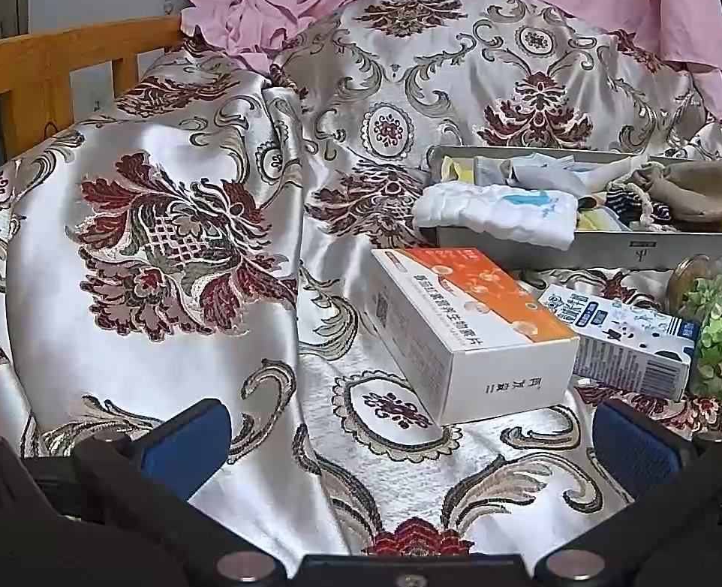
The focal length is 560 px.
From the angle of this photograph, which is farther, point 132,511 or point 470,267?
point 470,267

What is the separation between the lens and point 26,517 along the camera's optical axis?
6.8 cm

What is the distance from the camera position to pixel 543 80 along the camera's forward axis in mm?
689

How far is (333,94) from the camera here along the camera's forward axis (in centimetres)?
68.0

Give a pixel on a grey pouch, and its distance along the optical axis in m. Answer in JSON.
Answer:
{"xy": [699, 192], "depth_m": 0.439}

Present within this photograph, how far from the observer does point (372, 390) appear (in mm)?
286

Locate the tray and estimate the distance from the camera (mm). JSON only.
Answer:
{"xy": [669, 247], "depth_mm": 400}

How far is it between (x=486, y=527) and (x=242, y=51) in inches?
30.58

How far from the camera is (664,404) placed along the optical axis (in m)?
0.282

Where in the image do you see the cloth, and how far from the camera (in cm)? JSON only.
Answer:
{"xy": [166, 218], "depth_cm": 30.9}

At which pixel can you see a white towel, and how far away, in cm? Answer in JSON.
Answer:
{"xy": [500, 214], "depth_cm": 38.2}

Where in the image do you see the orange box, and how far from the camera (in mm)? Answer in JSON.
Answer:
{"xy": [467, 328], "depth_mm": 272}

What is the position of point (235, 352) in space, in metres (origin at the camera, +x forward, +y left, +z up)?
(0.266, 0.061, -0.028)

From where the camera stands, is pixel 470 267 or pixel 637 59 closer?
pixel 470 267

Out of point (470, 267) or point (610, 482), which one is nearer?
point (610, 482)

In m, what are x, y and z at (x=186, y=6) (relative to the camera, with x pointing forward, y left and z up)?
(1.130, 0.415, 0.650)

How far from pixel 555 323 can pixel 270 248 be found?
18.6cm

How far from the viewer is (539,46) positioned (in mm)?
719

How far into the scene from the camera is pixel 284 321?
28.5cm

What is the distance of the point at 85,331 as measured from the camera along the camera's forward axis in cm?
23.9

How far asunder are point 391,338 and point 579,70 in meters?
0.567

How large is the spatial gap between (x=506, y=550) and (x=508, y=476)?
0.135 ft
